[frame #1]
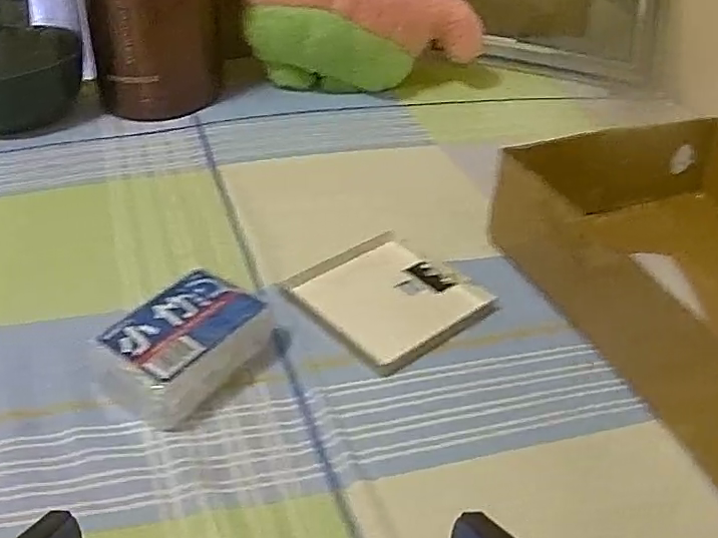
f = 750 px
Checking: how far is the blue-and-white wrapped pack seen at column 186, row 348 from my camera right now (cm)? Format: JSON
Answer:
{"answer_cm": 34.5}
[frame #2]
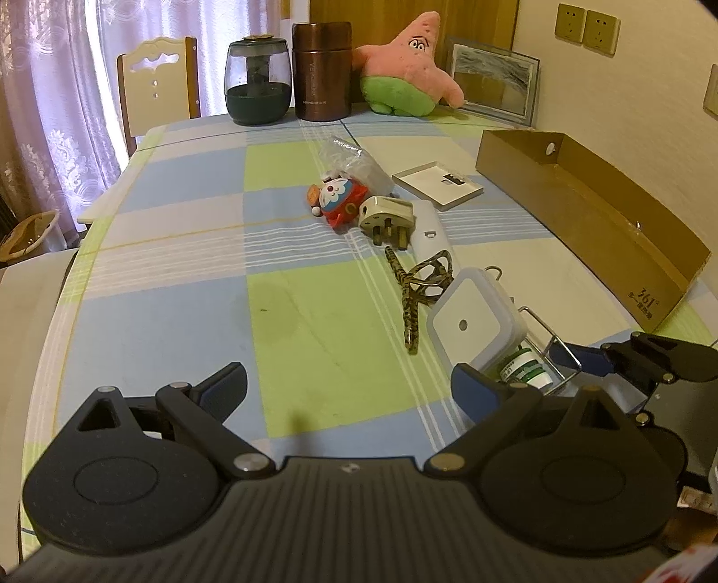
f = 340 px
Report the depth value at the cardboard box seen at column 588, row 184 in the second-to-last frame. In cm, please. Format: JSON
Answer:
{"answer_cm": 44.9}
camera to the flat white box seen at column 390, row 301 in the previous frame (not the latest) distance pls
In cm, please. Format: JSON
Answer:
{"answer_cm": 40.6}
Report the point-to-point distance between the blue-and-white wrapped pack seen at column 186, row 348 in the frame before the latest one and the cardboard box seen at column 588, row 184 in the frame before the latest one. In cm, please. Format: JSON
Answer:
{"answer_cm": 28.8}
